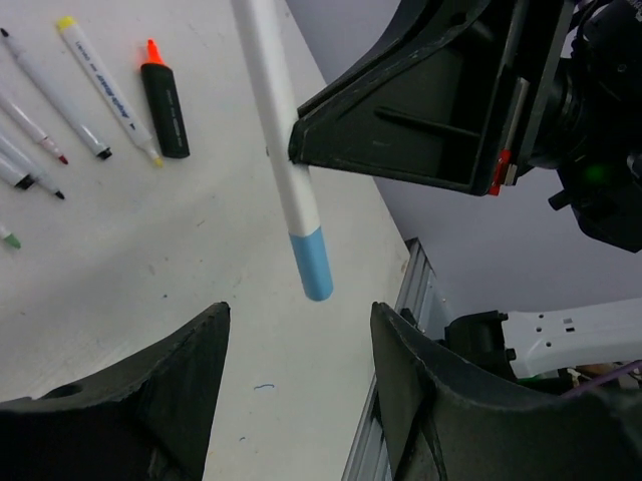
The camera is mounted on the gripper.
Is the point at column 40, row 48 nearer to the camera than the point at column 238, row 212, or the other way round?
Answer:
point at column 40, row 48
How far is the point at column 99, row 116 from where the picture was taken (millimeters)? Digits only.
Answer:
267
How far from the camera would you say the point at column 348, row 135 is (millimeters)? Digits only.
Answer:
141
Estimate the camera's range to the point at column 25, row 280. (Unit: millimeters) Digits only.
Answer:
203
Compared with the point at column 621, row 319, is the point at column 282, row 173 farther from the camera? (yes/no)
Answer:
No.
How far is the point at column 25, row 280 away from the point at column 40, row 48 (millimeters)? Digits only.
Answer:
151
